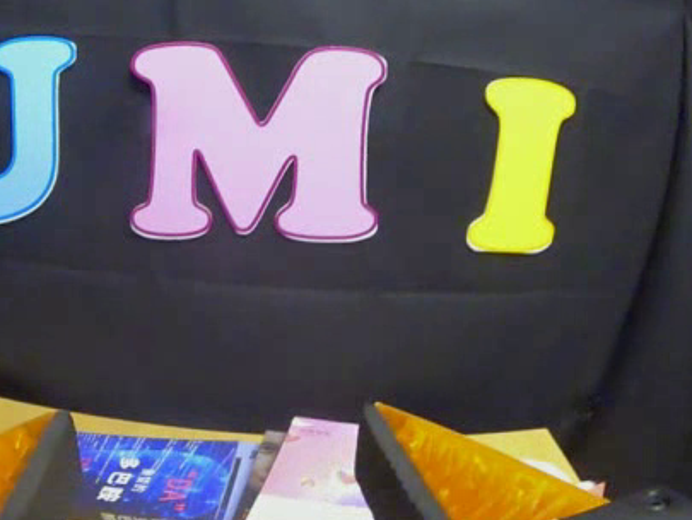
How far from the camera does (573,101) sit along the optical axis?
2.583ft

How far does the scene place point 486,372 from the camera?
0.91 metres

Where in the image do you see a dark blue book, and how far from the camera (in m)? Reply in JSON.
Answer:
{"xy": [158, 483], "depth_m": 0.574}

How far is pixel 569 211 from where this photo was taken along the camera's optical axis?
0.84 metres

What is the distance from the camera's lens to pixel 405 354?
87.0 cm

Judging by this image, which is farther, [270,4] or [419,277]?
[419,277]

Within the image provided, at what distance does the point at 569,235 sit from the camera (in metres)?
0.85

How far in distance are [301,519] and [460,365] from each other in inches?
17.82

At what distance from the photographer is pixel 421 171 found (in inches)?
31.00

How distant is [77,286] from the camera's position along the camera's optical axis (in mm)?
782

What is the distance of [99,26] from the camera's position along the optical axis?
2.184 feet

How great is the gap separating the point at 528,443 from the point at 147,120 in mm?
809

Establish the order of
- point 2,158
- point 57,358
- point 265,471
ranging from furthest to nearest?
point 57,358 > point 2,158 > point 265,471

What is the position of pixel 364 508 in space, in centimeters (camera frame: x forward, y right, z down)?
(53.3, 3.3, 29.6)

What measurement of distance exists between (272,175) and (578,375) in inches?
26.72

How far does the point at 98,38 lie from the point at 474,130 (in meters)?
0.56

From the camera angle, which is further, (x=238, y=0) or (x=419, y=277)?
(x=419, y=277)

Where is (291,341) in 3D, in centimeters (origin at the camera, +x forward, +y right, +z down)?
(84.1, -7.9, 14.2)
